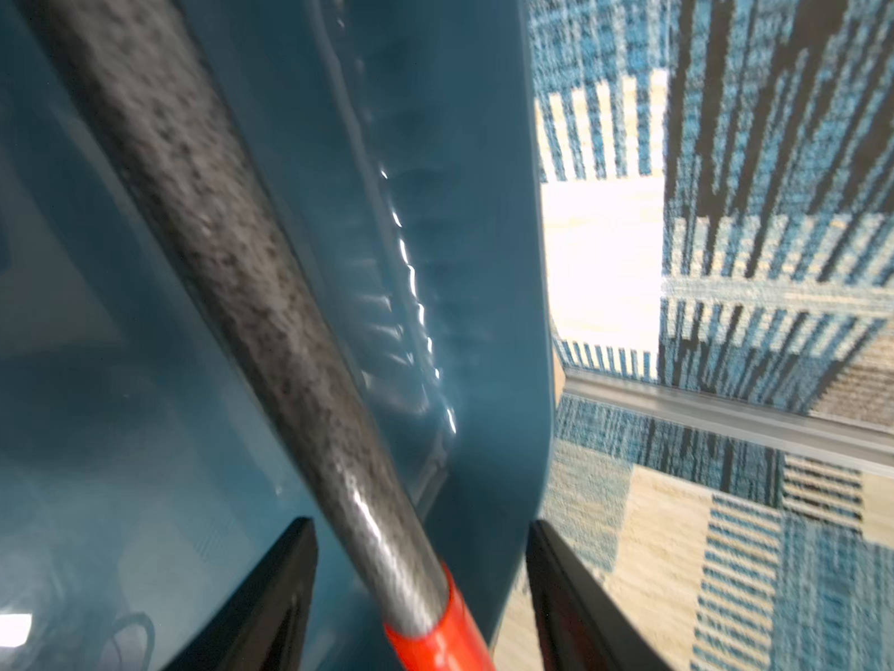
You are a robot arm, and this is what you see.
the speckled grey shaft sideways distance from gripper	4.3 cm to the left
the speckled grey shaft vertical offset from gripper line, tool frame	9.7 cm up
